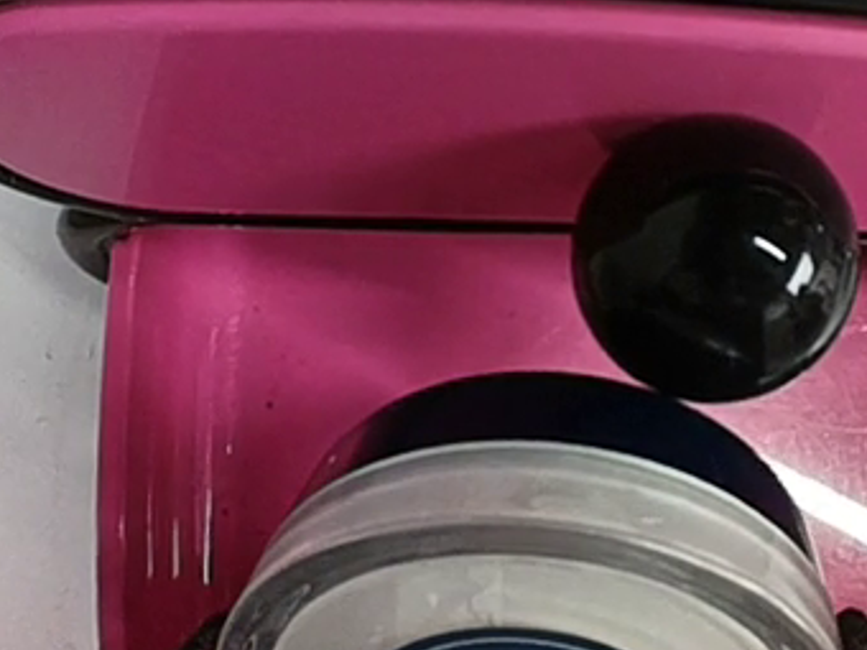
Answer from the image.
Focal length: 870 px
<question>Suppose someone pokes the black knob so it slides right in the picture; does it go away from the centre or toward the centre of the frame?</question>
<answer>Away from the centre</answer>
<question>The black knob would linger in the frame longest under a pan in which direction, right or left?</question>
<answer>Right</answer>
